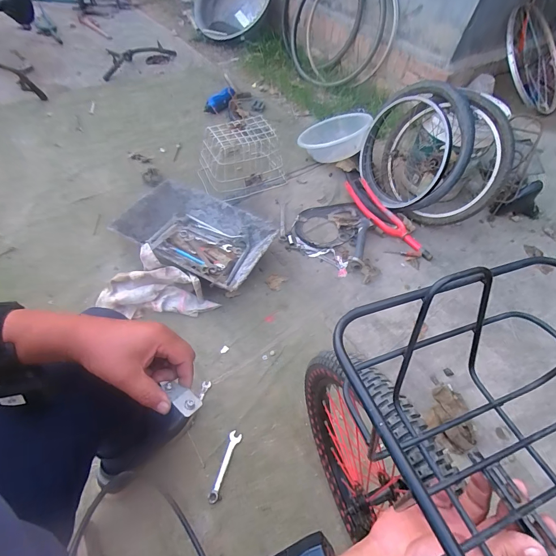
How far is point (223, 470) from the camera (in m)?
0.789
